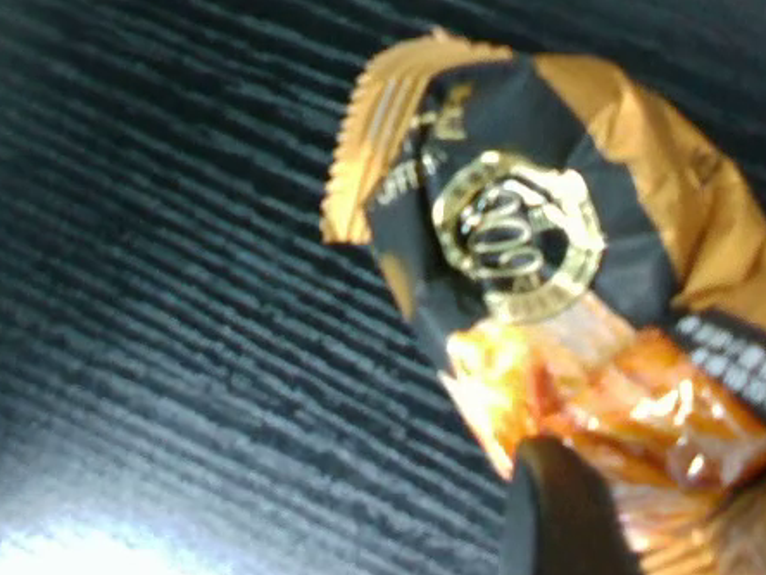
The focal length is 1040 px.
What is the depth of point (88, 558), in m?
0.168
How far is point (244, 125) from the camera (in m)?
0.157
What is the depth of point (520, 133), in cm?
13.0
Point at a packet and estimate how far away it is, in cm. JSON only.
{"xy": [682, 351], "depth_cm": 12.1}
